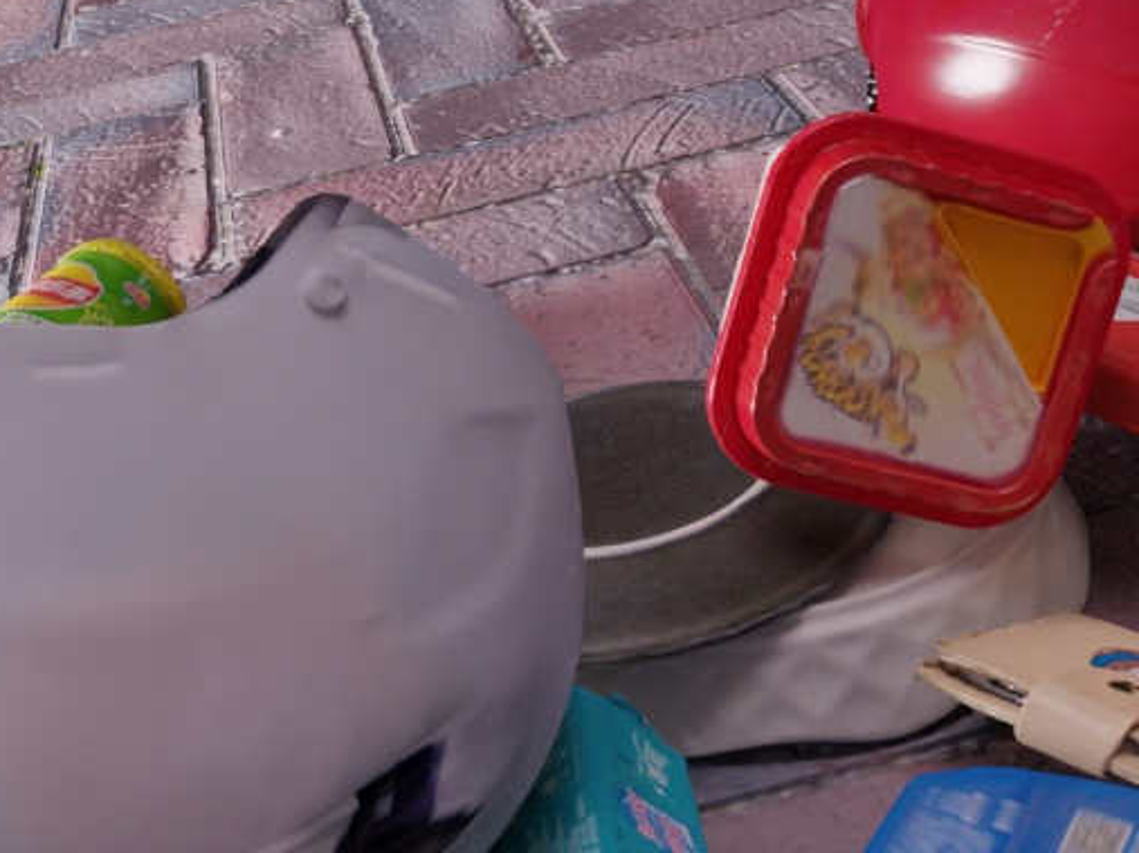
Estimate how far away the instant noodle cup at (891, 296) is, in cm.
66.5
